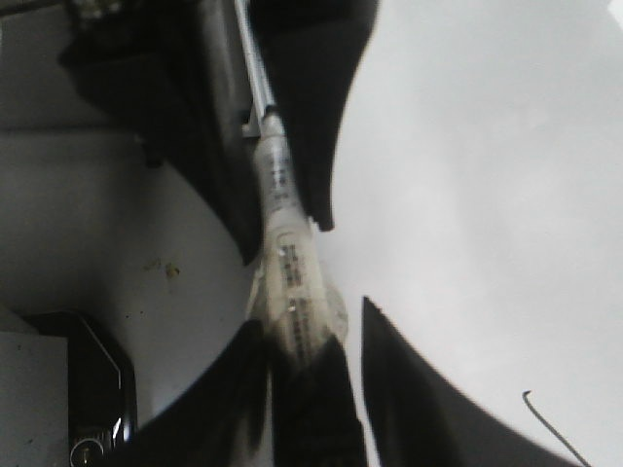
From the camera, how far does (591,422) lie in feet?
0.890

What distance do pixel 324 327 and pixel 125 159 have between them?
117.6 cm

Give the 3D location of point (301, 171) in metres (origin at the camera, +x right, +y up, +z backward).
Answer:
(-0.002, 0.014, -0.129)

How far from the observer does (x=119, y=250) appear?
1081 mm

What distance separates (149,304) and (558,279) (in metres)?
0.908

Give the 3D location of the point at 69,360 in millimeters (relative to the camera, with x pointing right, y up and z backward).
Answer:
(-412, -238, -834)

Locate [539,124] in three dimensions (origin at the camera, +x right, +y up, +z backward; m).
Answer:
(0.152, 0.065, -0.318)

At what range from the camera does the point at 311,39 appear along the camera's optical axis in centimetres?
9.4

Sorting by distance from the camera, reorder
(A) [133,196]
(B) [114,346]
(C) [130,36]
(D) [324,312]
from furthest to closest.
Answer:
(A) [133,196], (B) [114,346], (D) [324,312], (C) [130,36]

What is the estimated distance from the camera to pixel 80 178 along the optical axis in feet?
3.731

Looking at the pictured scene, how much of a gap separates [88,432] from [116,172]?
0.602 meters

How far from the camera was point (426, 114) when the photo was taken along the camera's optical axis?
372mm

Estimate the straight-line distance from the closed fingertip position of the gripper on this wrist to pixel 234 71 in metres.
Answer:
0.192

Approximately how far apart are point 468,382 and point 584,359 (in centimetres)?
7.2

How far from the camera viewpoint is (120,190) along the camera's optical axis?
1146mm

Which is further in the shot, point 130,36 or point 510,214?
point 510,214

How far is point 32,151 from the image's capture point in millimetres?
1139

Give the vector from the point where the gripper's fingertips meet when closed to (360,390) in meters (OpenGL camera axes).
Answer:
(0.039, -0.103, -0.270)

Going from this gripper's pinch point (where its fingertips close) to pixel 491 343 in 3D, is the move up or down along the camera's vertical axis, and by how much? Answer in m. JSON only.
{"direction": "down", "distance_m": 0.047}

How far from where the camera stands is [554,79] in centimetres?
31.6

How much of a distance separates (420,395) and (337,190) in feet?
1.123

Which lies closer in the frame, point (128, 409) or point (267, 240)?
point (267, 240)

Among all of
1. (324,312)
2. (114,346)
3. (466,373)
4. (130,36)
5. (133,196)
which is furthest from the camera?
(133,196)

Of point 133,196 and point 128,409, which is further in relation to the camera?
point 133,196

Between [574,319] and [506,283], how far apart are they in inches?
1.72

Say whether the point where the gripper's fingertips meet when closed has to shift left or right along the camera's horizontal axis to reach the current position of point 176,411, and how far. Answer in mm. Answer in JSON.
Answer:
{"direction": "left", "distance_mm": 23}

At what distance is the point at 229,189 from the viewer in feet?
0.417
